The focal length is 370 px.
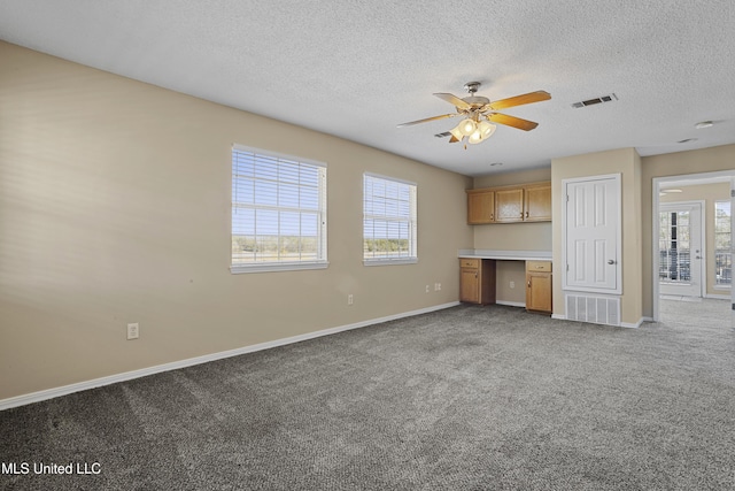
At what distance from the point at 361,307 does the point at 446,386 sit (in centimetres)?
227

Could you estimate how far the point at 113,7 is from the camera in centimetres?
221

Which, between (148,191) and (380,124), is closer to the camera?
(148,191)

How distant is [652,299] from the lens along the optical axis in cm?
542

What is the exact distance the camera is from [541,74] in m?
2.97

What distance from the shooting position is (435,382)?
3059mm

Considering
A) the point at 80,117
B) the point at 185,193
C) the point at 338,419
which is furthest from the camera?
the point at 185,193

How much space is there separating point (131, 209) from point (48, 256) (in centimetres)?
66

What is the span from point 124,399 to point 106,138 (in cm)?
205

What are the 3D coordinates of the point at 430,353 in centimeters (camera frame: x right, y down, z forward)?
(66, 113, 386)

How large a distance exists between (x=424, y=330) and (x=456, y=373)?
159cm

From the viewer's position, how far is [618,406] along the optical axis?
262cm

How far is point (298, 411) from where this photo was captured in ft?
8.29

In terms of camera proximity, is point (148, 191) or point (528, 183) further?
point (528, 183)

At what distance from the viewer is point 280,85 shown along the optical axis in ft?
10.6

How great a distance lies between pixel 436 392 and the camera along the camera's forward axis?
2.85 m

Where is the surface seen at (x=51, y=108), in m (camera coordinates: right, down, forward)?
(-2.37, -1.02, 2.75)

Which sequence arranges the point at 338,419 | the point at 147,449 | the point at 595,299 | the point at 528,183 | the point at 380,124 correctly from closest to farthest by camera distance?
the point at 147,449 → the point at 338,419 → the point at 380,124 → the point at 595,299 → the point at 528,183

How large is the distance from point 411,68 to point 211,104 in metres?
2.03

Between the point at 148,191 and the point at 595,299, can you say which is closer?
the point at 148,191

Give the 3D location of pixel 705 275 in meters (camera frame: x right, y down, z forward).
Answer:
(6.99, 0.62, 7.59)

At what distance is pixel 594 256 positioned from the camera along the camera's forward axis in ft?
17.7

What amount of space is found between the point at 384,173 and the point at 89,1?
3846 millimetres
